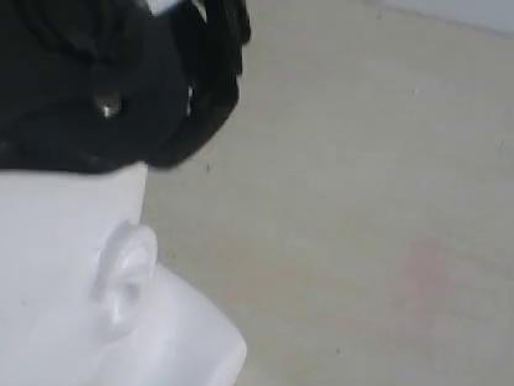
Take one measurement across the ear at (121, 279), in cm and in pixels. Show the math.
Physical size ≈ 4.8 cm
Edge pixels: (100, 334), (143, 224)
Apparent size = √((143 - 100)² + (334 - 224)²) = 118 px
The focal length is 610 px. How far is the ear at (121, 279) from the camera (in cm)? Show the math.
Distance from the camera = focal length · physical size / apparent size = 610 · 4.8 / 118 = 24.8 cm
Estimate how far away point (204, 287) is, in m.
0.51
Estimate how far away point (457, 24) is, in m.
0.61
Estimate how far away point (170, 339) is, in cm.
40.1
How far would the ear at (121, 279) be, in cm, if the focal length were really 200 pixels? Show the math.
Distance from the camera = focal length · physical size / apparent size = 200 · 4.8 / 118 = 8.1 cm
